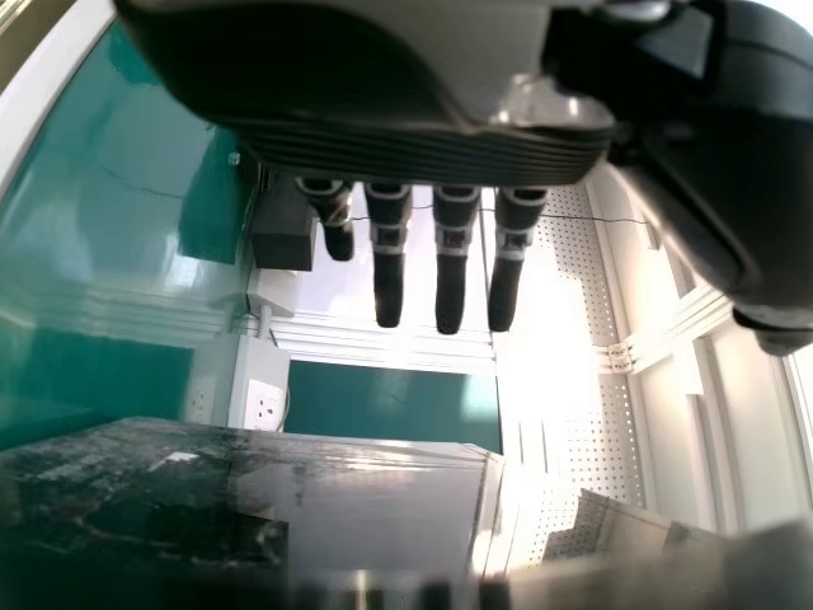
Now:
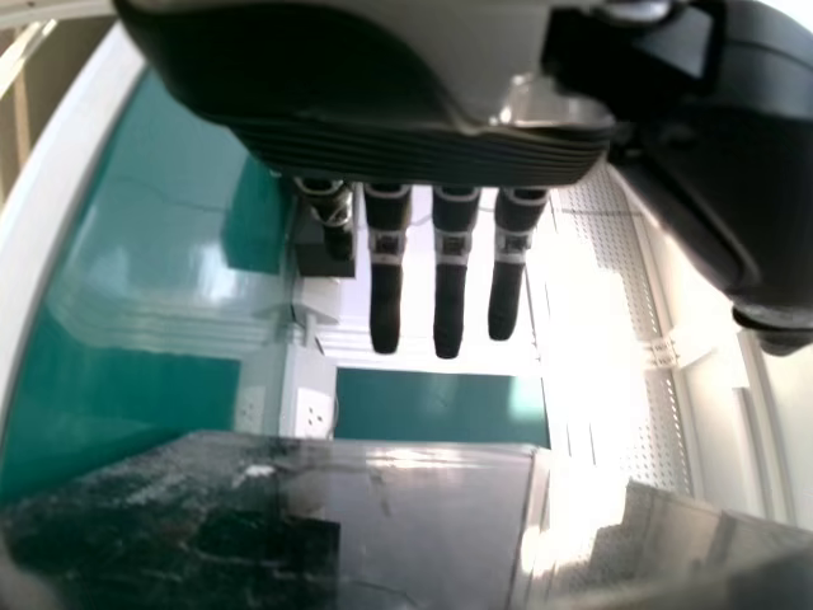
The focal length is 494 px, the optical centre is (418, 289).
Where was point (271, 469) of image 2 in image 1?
[195, 456]
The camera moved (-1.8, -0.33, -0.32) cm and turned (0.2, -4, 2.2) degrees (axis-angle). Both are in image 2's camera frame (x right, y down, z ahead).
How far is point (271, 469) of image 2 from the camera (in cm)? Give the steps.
Same point in image 1: (195, 456)
Lens distortion: too large to triangulate
Estimated depth ≈ 22.8 cm
